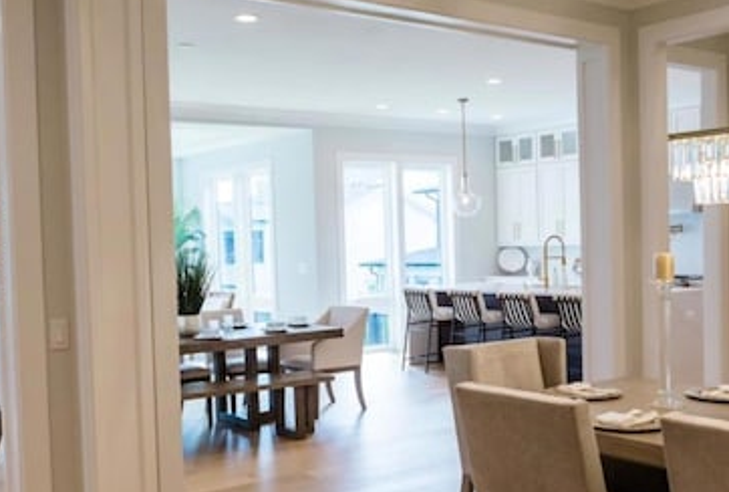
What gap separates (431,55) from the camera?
6.51 m

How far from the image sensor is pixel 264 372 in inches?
263

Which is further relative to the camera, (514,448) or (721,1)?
(721,1)

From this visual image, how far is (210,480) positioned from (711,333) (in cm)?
328

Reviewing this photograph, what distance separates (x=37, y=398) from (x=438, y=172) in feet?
27.0

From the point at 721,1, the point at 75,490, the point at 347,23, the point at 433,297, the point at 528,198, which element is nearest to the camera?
the point at 75,490

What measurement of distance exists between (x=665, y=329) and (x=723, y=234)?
283 centimetres

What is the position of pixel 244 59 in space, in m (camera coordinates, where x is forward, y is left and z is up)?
(6.47, 0.88, 1.36)

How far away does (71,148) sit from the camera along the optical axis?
2983mm

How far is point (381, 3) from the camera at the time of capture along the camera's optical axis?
154 inches

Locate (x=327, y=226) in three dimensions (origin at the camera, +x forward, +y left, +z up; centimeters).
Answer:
(975, 42, 21)

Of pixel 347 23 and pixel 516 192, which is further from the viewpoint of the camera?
pixel 516 192

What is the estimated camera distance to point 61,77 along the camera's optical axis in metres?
3.01

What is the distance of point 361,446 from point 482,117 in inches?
213

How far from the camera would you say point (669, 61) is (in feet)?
17.5

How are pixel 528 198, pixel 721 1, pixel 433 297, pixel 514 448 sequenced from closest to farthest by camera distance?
1. pixel 514 448
2. pixel 721 1
3. pixel 433 297
4. pixel 528 198

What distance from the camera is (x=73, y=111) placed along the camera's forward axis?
2945mm

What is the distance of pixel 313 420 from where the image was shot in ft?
20.1

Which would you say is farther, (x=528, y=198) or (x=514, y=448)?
(x=528, y=198)

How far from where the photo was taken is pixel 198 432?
622 cm

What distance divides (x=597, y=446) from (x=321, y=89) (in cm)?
576

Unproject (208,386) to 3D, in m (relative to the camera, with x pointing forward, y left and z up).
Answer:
(5.93, 1.06, -0.95)

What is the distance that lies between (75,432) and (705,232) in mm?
4240
